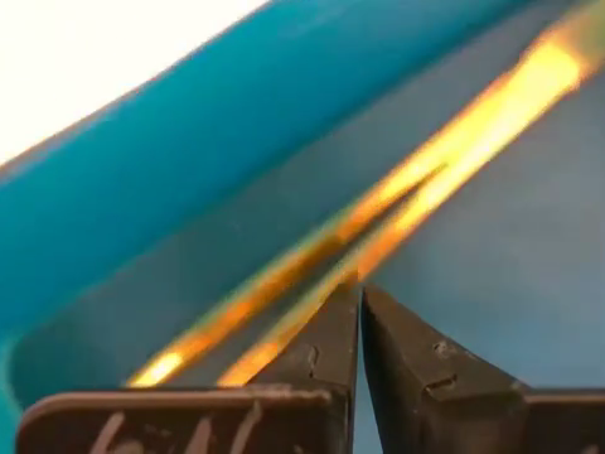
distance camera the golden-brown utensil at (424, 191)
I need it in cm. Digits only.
11.2
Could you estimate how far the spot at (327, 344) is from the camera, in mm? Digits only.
70
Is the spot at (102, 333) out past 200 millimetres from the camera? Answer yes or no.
No
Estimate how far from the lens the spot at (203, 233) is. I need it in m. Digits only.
0.123
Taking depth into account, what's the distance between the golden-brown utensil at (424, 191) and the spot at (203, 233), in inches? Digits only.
2.6
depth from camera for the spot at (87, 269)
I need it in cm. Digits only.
12.1
